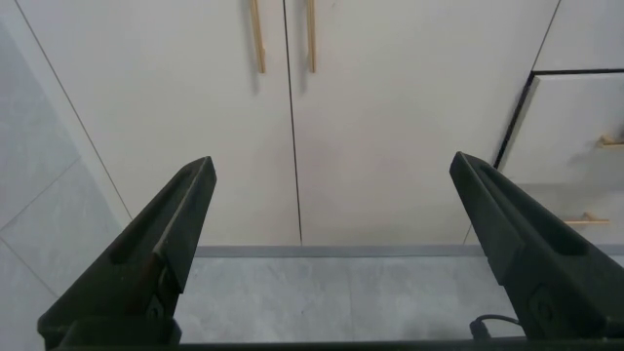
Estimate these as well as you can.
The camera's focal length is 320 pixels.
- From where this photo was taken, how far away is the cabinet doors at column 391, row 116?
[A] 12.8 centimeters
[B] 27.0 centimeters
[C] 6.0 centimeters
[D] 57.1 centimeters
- [D] 57.1 centimeters
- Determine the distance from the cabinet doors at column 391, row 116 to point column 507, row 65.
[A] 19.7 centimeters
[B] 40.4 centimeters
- [A] 19.7 centimeters
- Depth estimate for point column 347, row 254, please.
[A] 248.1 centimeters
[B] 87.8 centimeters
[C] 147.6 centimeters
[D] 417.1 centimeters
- [B] 87.8 centimeters
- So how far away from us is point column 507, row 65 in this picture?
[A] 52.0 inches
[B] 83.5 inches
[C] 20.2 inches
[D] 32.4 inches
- [C] 20.2 inches
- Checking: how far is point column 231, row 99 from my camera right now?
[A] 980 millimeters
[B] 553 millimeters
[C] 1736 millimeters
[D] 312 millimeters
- [B] 553 millimeters
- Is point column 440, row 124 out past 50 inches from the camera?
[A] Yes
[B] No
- [B] No
